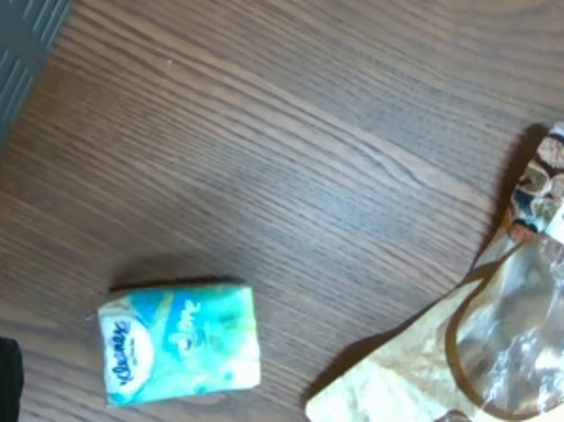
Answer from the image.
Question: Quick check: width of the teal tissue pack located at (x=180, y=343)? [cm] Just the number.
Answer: 7.3

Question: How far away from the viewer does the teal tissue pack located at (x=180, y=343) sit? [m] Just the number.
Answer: 0.299

